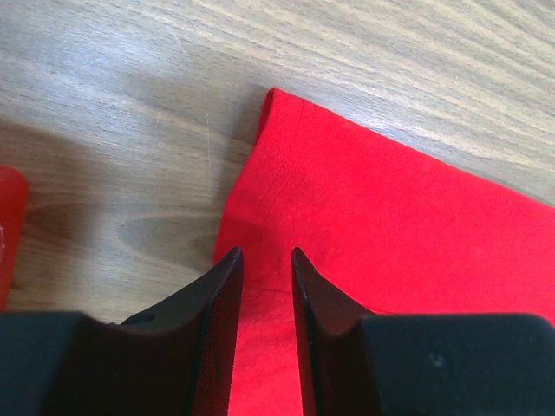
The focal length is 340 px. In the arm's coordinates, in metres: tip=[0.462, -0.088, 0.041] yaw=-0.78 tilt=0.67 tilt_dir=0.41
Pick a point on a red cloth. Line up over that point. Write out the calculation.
Red cloth: at (413, 234)
Going straight down, the gripper lands at: (255, 240)
Error right in the image ≈ 0.091 m
Error up in the image ≈ -0.005 m
Image right, in the arm's axes = (cos(yaw), sin(yaw)) = (cos(-0.78), sin(-0.78)) = (0.711, -0.703)
Image up, in the arm's axes = (-sin(yaw), cos(yaw)) = (0.703, 0.711)
Move = error right × image right + error up × image up = 0.091 × (0.711, -0.703) + (-0.005) × (0.703, 0.711) = (0.061, -0.068) m
Target = tip + move = (0.462, -0.088) + (0.061, -0.068) = (0.523, -0.156) m
Distance to move = √(0.061² + (-0.068)²) = 0.091 m
Already lined up (within 0.02 m)? 0.091 ≥ 0.02, so no
